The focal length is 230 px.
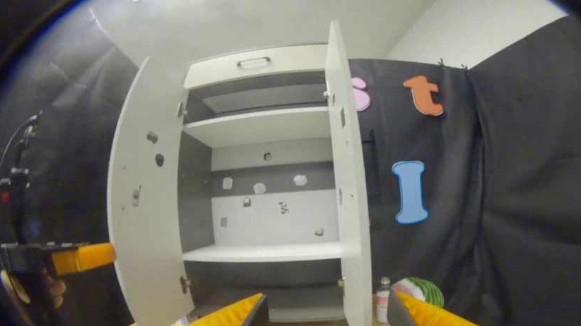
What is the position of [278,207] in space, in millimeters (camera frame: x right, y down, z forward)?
(-48, 200, 885)

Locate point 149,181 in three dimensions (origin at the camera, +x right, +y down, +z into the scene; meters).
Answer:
(-0.353, 0.033, 0.485)

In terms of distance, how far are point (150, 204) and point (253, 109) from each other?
0.614 meters

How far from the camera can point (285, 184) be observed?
89.9 centimetres

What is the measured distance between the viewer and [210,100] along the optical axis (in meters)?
0.815

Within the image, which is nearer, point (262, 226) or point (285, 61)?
point (285, 61)

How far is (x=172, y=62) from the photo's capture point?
1.929ft

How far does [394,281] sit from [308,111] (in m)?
0.892

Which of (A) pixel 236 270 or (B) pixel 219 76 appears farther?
(A) pixel 236 270

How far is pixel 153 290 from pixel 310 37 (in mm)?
2445

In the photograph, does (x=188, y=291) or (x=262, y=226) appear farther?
(x=262, y=226)

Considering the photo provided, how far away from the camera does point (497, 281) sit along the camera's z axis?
1.934ft

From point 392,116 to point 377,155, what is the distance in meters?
0.238

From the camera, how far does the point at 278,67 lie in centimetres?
69.7

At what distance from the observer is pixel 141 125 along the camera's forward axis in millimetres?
462

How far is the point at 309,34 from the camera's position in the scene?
1.981 meters

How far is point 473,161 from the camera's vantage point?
0.834 metres
